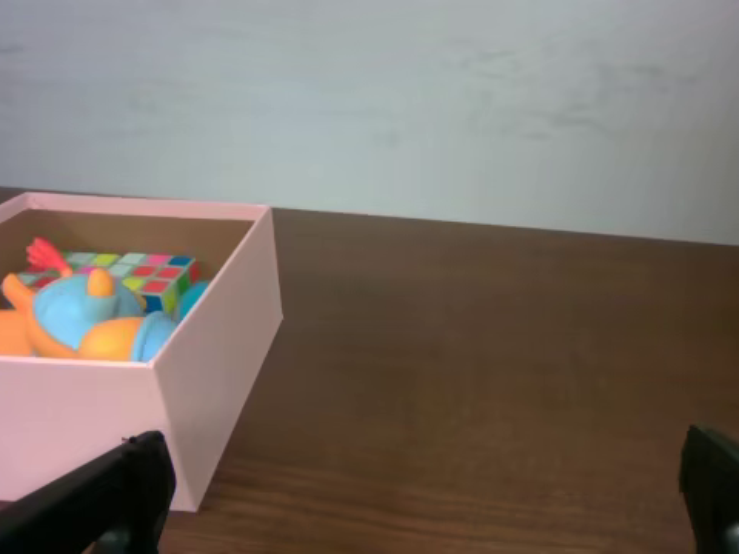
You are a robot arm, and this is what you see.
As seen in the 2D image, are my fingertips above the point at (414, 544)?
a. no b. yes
b
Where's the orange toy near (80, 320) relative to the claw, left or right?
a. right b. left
b
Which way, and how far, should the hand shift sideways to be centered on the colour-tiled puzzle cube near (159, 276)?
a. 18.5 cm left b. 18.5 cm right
a
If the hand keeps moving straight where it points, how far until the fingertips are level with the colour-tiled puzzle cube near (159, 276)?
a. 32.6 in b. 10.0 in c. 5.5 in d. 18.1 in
b
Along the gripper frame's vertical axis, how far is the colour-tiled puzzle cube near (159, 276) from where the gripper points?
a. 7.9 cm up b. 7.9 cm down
b
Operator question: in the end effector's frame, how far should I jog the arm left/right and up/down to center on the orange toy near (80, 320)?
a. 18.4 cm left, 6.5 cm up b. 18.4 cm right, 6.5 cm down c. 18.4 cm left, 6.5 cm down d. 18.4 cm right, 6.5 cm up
c
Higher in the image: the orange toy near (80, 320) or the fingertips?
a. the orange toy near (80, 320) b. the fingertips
a
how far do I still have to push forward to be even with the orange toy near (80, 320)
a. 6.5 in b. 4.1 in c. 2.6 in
a
